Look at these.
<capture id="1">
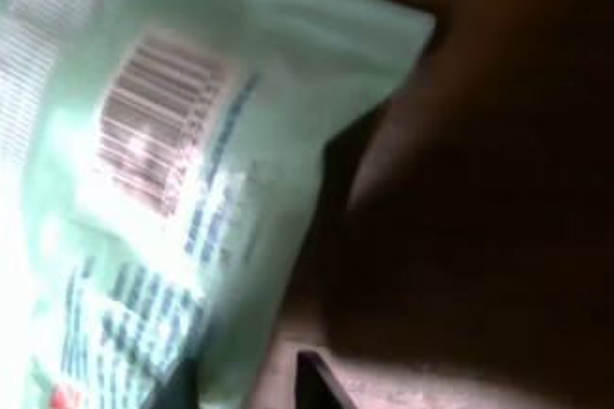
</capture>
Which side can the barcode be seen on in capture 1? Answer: left
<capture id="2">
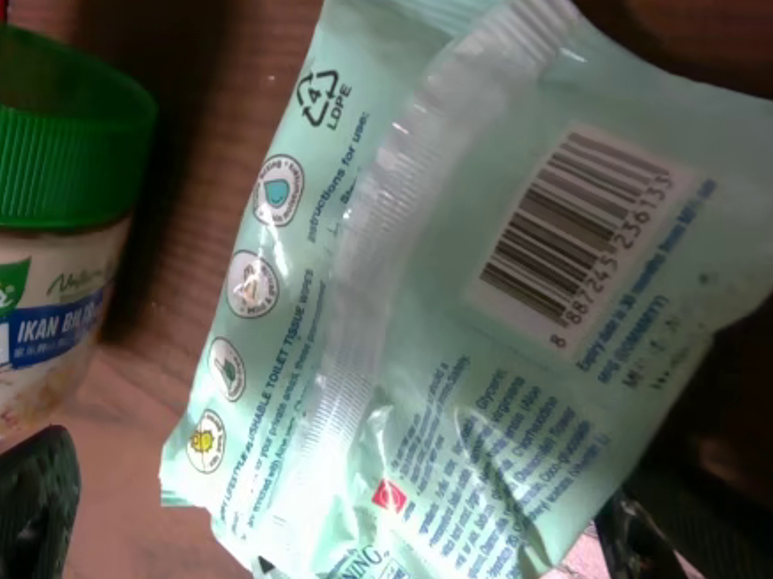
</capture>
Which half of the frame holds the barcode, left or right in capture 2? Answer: right
